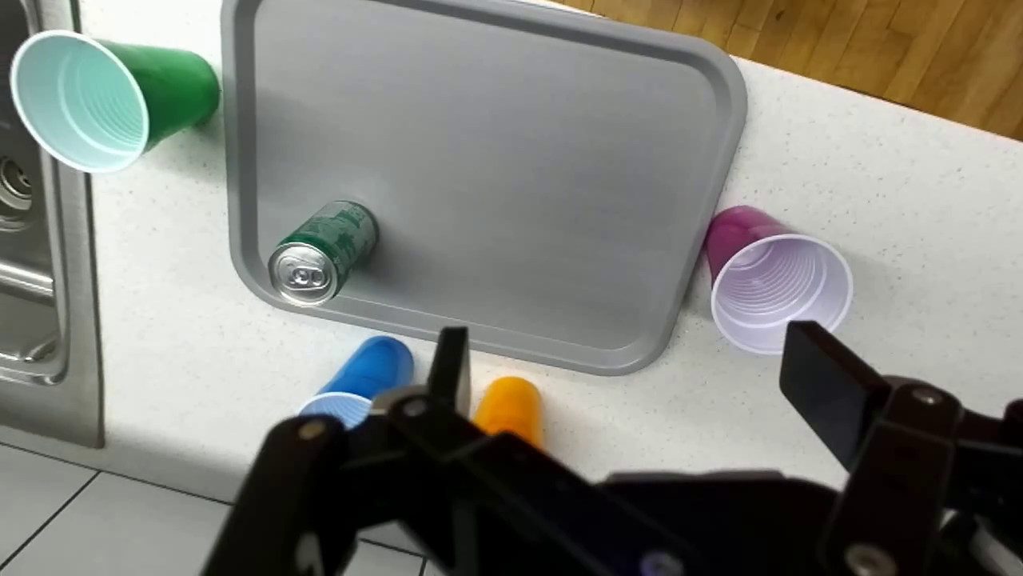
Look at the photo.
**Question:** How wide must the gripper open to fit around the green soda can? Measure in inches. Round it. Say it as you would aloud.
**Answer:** Two inches.

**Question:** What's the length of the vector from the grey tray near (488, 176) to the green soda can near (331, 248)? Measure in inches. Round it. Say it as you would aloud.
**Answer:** Six inches.

